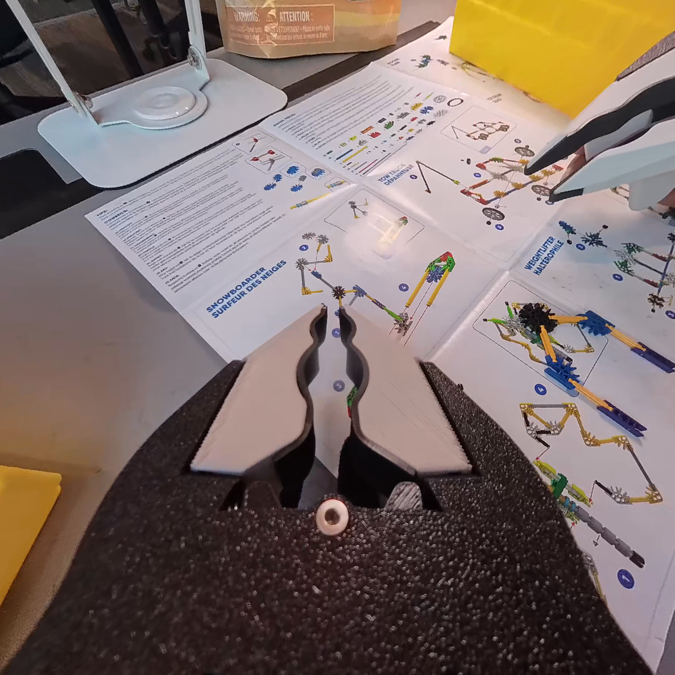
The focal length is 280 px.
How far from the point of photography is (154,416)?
0.161 m

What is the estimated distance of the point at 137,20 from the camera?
2.119 meters

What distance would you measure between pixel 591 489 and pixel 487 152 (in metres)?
0.289

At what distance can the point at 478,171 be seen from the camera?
0.865 feet

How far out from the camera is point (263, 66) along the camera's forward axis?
362 mm

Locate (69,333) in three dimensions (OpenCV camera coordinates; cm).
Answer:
(-17.6, -0.3, 18.5)

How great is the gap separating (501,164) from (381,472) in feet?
1.027

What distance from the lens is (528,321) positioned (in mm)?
189

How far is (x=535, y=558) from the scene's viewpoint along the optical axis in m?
0.050

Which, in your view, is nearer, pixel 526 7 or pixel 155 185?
pixel 155 185

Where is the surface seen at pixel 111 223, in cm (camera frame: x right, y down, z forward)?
(-18.5, -9.3, 23.1)

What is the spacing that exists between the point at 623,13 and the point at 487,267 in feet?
0.836

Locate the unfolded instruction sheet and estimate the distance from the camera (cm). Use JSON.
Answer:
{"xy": [365, 233], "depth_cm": 22.6}

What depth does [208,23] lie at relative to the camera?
173.2 cm

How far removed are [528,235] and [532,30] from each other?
0.820ft

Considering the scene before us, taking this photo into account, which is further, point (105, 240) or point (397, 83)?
point (397, 83)

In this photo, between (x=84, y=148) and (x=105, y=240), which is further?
(x=84, y=148)

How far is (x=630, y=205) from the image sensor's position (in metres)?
0.189
